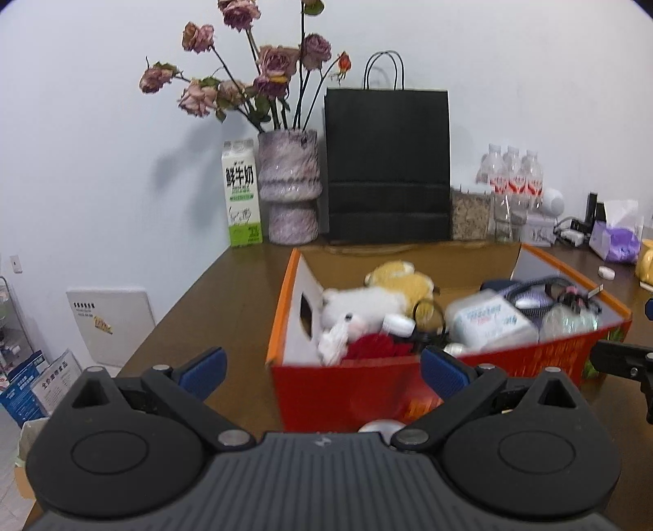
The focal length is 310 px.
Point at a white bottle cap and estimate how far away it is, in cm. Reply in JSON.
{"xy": [398, 325], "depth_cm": 27.0}
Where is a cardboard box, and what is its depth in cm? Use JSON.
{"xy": [343, 397], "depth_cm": 17.9}
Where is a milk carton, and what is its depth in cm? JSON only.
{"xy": [239, 164], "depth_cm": 59.8}
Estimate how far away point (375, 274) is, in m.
0.357
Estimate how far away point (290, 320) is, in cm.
23.4
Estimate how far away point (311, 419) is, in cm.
18.8
